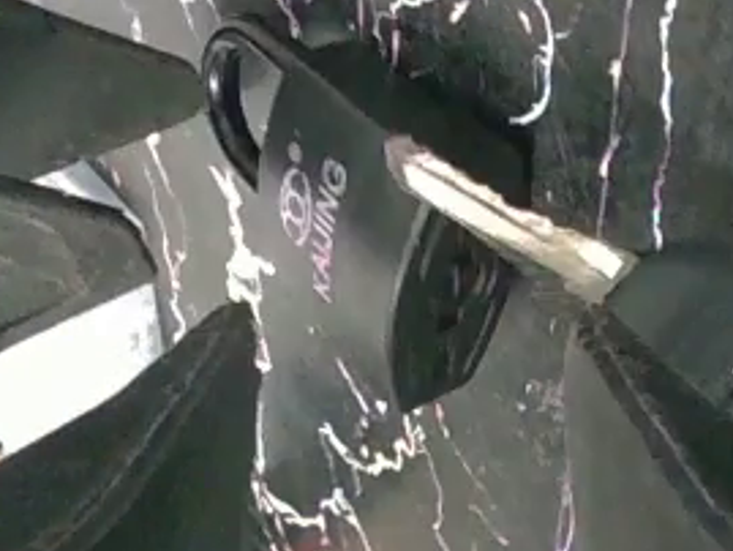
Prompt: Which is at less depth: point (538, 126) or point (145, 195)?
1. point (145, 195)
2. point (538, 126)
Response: 2.

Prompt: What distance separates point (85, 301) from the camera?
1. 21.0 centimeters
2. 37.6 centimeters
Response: 1.

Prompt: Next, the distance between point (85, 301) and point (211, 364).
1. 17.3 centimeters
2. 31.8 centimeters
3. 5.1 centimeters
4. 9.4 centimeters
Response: 4.

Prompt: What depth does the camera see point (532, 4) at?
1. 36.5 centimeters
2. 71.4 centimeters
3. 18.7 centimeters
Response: 3.

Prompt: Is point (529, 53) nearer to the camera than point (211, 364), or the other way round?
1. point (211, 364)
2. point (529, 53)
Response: 1.

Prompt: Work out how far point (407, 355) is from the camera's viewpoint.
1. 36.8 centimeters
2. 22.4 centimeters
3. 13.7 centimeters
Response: 2.

